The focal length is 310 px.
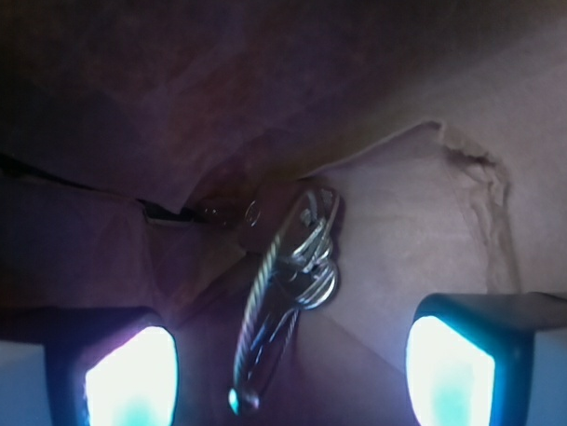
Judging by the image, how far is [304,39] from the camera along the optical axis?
7.7 centimetres

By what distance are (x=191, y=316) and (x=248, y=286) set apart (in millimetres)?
24

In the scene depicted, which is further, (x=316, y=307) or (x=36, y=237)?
(x=316, y=307)

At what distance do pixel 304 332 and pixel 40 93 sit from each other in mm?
83

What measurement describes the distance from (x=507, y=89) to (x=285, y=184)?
63 millimetres

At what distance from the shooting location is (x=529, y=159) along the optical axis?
0.220ft

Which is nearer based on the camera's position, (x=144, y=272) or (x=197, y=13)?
(x=197, y=13)

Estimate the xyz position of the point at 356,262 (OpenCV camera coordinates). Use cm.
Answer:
(1.9, 1.3, 8.2)

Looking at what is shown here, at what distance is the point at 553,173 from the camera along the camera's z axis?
0.210 feet

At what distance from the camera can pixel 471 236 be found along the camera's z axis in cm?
7.0

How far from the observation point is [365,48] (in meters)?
0.082

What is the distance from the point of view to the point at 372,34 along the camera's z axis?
0.259 ft

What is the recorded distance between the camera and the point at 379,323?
7.6cm

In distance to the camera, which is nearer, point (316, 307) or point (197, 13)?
point (197, 13)

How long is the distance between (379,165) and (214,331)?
7.2 cm

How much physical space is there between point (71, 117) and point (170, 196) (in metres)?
0.035

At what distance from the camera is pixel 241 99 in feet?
0.272

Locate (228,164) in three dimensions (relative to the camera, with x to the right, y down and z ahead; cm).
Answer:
(-1.8, -1.6, 9.9)

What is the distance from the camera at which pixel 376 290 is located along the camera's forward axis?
7.8cm

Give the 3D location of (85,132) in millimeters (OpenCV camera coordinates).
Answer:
(-43, -18, 64)

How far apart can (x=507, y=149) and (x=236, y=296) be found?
0.083 meters
